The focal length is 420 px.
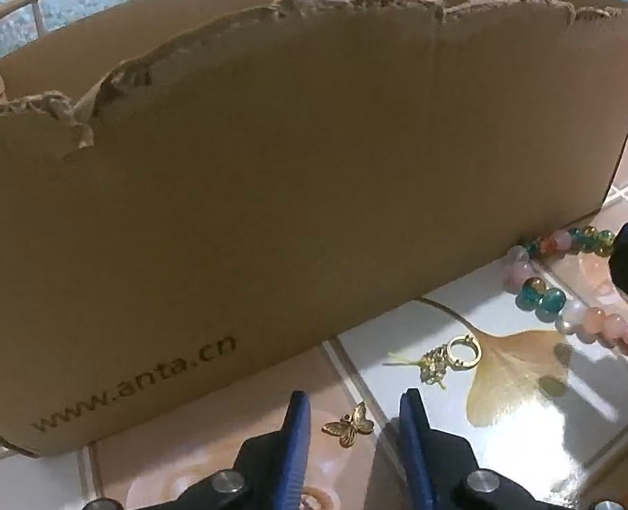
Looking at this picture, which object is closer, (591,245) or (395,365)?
(395,365)

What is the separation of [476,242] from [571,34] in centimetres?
8.8

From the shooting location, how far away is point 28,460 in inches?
4.76

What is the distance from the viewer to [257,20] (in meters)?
0.072

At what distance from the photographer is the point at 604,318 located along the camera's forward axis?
0.136 meters

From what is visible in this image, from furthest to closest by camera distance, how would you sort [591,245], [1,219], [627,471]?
[591,245] → [627,471] → [1,219]

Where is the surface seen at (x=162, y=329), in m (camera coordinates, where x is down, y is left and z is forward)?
(0.020, 0.042, 0.111)

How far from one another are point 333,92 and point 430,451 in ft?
0.273

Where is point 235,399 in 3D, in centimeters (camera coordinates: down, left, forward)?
(4.8, 2.7, 13.6)

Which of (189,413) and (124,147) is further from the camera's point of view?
(189,413)

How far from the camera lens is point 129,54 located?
0.243 metres

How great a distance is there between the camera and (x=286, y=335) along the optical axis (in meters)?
0.138

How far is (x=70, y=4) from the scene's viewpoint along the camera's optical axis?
51.71 inches

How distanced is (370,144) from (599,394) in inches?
4.53

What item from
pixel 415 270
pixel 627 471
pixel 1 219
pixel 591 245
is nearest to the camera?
pixel 1 219

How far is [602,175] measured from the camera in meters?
0.173

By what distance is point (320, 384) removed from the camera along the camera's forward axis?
138mm

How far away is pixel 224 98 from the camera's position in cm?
8.0

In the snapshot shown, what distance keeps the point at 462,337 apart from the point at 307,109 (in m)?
0.099

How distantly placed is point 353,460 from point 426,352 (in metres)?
0.047

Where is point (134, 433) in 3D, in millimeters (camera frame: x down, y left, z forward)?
(60, 64, 129)

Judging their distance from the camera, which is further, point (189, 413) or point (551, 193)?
point (551, 193)

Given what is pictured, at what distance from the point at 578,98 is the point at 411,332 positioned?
0.111 m
